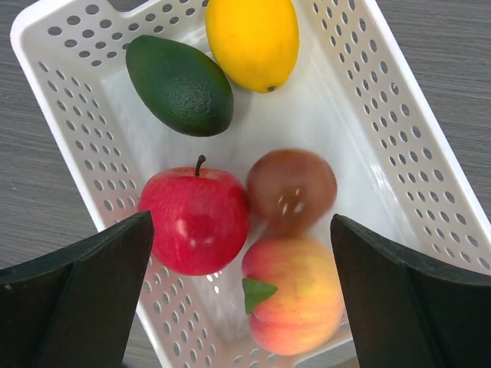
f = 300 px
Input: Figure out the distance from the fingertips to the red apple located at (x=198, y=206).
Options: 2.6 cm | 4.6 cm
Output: 4.6 cm
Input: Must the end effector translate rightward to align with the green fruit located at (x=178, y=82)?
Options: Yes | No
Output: No
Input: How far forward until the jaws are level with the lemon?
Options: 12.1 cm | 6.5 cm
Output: 12.1 cm
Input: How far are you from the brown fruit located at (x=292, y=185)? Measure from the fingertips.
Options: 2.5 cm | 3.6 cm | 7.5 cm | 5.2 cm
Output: 5.2 cm
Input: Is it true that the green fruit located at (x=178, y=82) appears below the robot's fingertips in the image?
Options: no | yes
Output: no
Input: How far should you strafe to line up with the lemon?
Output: 0.7 cm right
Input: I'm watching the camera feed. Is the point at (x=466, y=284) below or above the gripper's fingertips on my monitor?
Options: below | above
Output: below
